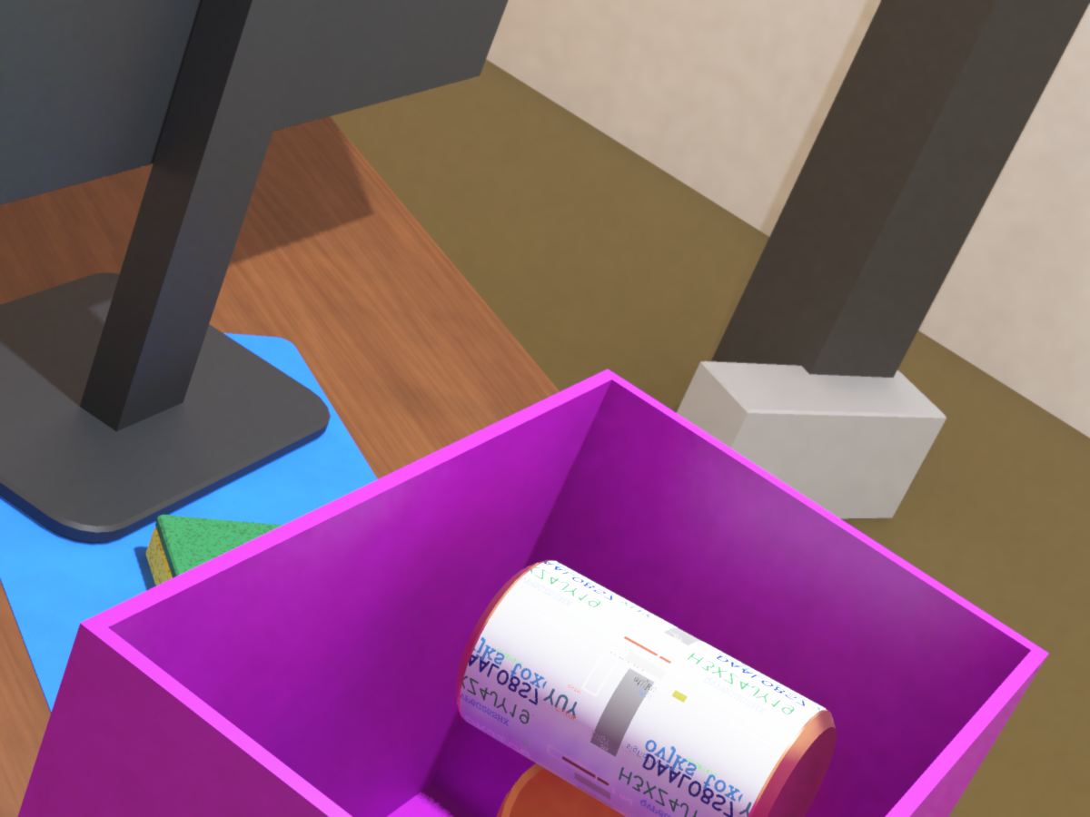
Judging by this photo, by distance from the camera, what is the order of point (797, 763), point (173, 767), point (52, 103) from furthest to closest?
point (52, 103)
point (797, 763)
point (173, 767)

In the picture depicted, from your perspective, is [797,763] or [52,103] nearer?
[797,763]

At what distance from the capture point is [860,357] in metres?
3.208

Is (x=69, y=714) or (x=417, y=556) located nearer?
(x=69, y=714)

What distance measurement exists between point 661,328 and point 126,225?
2.447 m

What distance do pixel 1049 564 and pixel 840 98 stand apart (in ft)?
2.904

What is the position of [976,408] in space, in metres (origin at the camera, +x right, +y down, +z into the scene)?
(0.825, 0.001, 3.850)

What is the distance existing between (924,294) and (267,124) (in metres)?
2.329

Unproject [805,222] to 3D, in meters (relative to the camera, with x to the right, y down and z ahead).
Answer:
(0.412, -0.294, 3.187)

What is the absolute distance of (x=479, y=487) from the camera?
0.731 metres

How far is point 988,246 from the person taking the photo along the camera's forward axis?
155.98 inches

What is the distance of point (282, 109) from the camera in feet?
3.427

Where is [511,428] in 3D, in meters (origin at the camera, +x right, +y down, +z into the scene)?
(-0.012, 0.007, 0.726)

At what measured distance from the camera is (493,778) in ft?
2.851

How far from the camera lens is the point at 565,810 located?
2.465ft

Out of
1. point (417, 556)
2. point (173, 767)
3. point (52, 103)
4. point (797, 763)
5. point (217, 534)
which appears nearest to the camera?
point (173, 767)

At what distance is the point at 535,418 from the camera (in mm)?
740

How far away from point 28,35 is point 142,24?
0.076 meters

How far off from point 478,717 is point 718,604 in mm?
125

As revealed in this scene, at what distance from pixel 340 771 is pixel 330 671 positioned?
83 millimetres

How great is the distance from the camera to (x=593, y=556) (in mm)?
814

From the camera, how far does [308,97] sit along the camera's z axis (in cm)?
106.2

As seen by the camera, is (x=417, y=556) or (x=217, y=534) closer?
(x=417, y=556)
